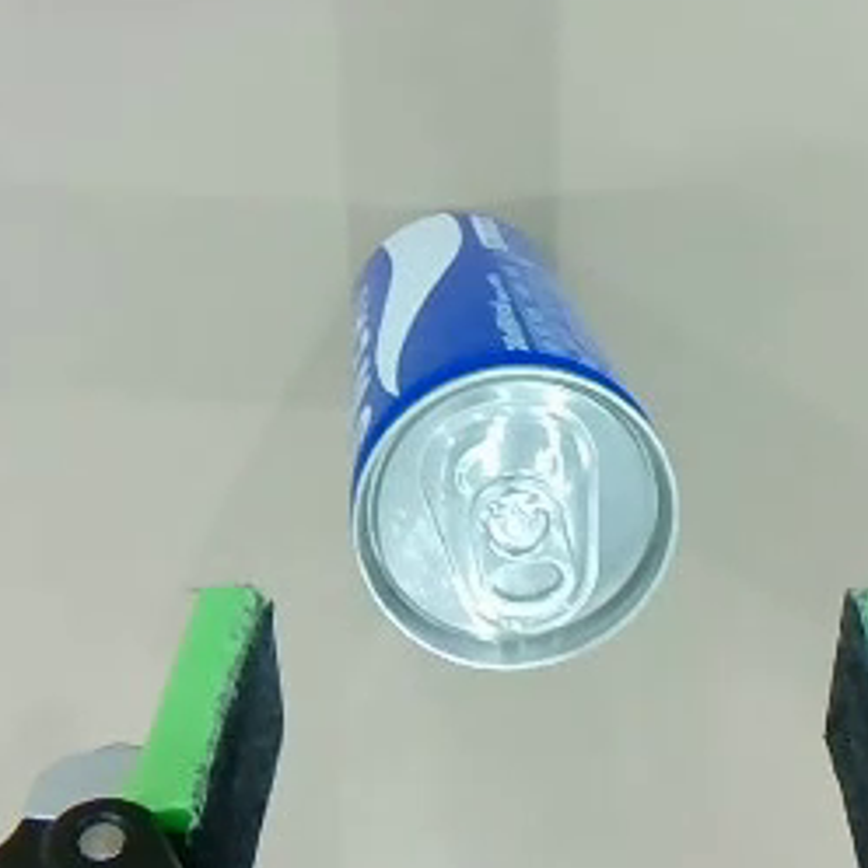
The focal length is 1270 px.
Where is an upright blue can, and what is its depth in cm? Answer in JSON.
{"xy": [505, 456], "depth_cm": 19.5}
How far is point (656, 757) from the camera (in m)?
0.37
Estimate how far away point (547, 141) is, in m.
0.31
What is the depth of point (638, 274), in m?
0.33
